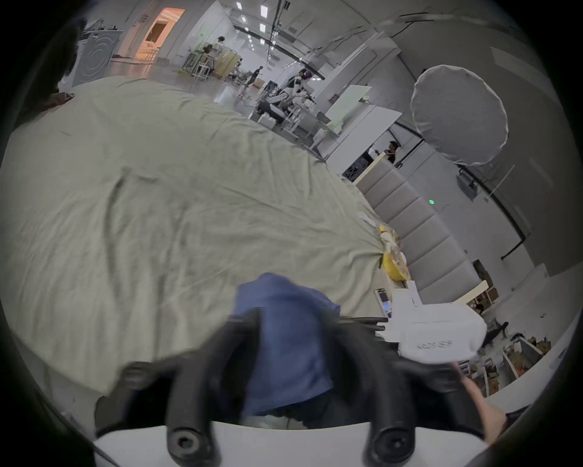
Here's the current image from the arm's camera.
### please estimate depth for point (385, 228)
89.0 cm

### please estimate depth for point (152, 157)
25.3 cm

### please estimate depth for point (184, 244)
21.1 cm

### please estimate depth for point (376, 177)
118.8 cm

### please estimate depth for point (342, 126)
343.1 cm

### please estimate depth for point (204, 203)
27.8 cm

